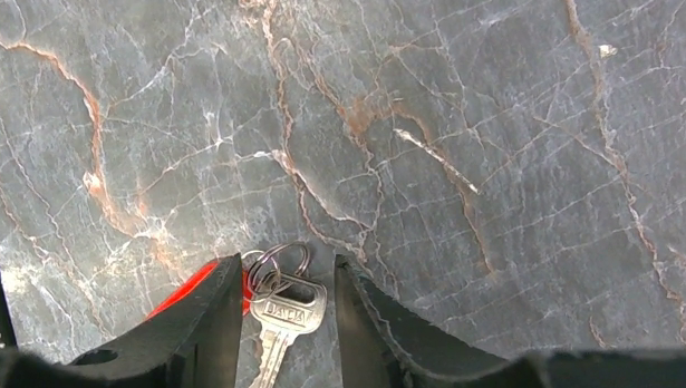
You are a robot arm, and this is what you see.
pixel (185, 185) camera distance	15.9 cm.
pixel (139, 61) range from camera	15.3 cm.
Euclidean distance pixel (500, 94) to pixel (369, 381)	10.7 cm.
